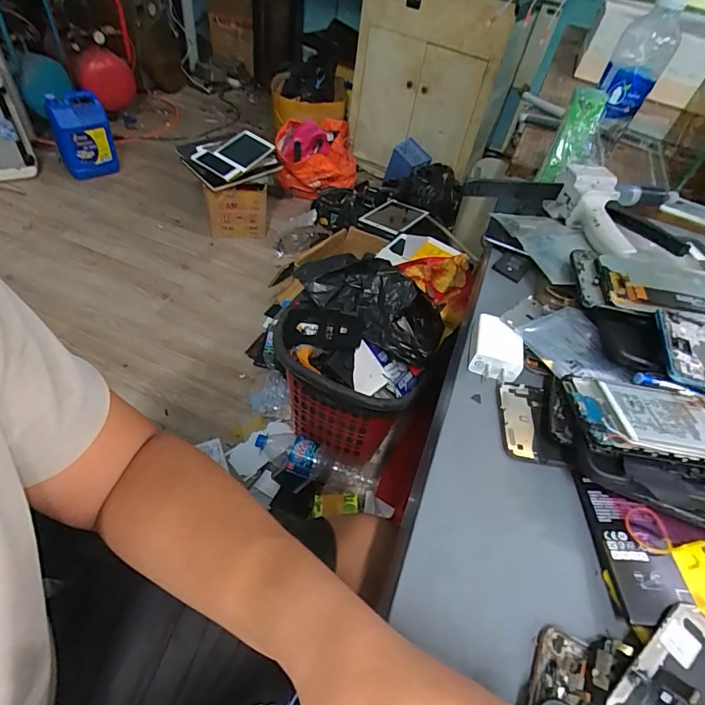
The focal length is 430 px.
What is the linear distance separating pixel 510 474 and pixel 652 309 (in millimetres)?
205

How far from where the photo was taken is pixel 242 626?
24.0cm

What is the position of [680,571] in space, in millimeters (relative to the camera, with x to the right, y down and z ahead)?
(204, 136, 268)

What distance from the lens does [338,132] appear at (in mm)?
1850

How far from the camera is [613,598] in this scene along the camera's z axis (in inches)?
10.37

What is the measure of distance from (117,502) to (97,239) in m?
1.480

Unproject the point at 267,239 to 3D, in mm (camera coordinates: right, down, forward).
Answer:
(-314, -419, 1599)

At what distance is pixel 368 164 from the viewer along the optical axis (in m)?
2.047

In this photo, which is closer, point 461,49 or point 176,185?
point 461,49

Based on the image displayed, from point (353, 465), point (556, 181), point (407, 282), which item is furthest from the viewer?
point (353, 465)

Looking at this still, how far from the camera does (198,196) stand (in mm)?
1683

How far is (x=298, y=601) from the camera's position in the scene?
0.684 feet

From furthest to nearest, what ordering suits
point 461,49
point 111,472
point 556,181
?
point 461,49 > point 556,181 > point 111,472

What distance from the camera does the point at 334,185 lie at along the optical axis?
1738mm

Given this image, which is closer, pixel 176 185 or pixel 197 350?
pixel 197 350

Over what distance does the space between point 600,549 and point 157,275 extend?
4.716 feet

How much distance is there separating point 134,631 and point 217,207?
137.5 cm

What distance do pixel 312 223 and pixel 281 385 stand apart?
81.1 centimetres

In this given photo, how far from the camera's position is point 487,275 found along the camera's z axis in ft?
1.500

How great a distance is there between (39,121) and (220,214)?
0.988 metres

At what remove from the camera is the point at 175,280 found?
1.417 metres

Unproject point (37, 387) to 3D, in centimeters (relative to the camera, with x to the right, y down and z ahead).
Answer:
(-19.8, 2.2, 27.2)

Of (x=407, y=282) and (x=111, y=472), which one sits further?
(x=407, y=282)
